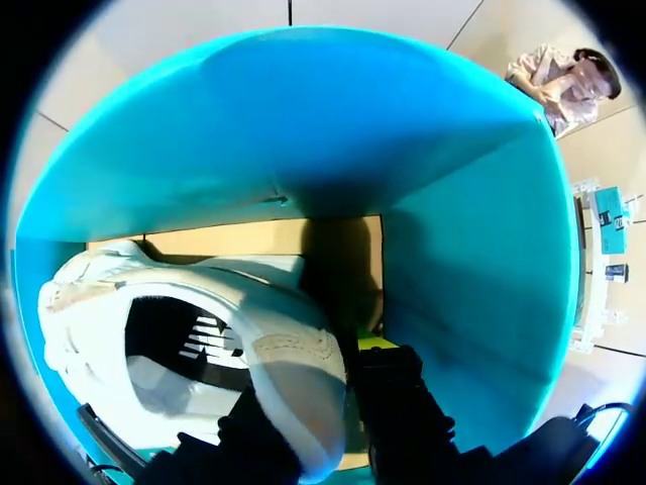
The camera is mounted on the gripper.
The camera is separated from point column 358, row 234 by 15.7 cm.
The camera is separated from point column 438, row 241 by 8.3 cm.
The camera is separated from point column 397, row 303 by 13.3 cm.
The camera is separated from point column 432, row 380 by 8.3 cm.
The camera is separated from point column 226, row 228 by 14.5 cm.
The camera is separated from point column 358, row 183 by 8.4 cm.
